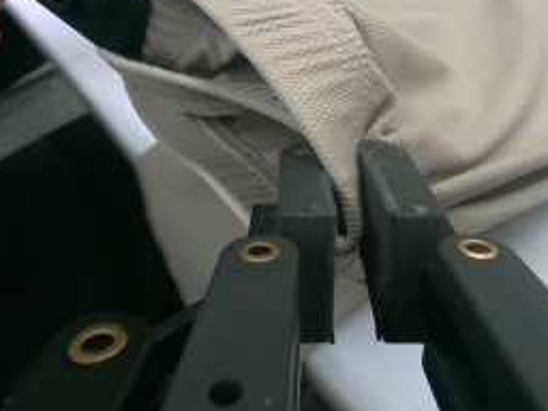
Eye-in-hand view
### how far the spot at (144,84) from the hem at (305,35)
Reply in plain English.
It's about 57 mm.

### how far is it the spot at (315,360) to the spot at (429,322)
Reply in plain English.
Around 75 mm.

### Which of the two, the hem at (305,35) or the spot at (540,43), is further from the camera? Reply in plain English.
My answer is the spot at (540,43).

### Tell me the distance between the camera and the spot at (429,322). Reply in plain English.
Estimated at 77 mm.

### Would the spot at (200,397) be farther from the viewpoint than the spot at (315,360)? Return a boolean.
False

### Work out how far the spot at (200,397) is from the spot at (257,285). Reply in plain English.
Best guess: 20 mm.

